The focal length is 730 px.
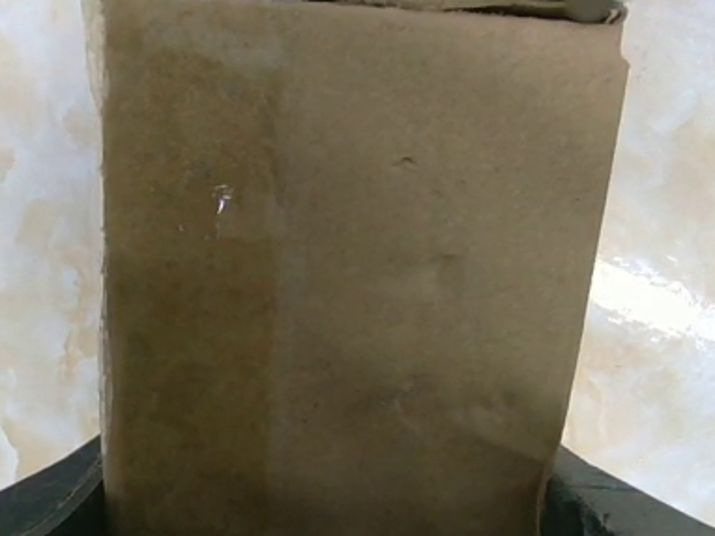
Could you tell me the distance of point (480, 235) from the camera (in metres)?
0.088

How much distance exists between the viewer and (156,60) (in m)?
0.083

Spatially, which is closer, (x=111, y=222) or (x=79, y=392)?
(x=111, y=222)

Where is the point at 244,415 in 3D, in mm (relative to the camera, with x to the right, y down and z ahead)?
(-15, 19, 92)

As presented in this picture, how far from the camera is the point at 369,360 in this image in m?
0.091

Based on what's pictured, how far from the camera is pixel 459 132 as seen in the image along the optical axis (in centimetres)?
8.6

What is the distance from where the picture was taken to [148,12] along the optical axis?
8.2 cm

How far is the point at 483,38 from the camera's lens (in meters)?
0.084

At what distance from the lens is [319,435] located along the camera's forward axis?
93mm

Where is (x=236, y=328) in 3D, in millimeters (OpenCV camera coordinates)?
(-15, 8, 90)

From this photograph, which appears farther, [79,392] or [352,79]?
[79,392]

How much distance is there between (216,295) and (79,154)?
0.399ft

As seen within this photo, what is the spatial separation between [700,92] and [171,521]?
159mm

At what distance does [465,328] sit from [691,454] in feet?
0.468

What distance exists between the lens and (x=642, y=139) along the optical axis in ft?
0.610

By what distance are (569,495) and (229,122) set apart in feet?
0.208

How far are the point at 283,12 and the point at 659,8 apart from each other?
0.424 feet

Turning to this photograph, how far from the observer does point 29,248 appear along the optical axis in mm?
197

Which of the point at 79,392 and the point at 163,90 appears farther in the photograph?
the point at 79,392

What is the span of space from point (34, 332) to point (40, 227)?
30 millimetres

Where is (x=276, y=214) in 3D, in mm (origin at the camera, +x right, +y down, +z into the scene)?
(-10, -6, 87)
